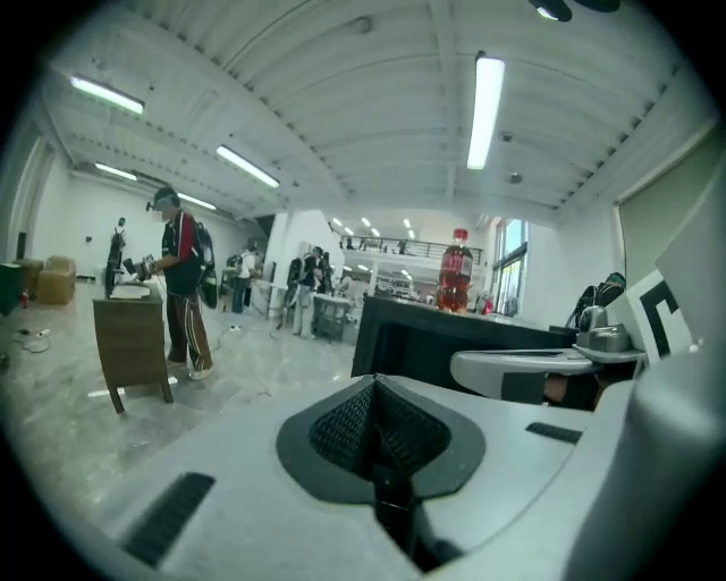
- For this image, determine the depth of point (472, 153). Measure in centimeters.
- I'd say 126.1 centimeters.
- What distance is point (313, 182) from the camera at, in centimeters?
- Roughly 277.1 centimeters.
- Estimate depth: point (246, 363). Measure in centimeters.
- Roughly 156.7 centimeters from the viewpoint.
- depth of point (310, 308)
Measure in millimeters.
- Roughly 2761 millimeters.
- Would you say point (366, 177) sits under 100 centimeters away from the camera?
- No
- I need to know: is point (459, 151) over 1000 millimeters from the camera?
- Yes
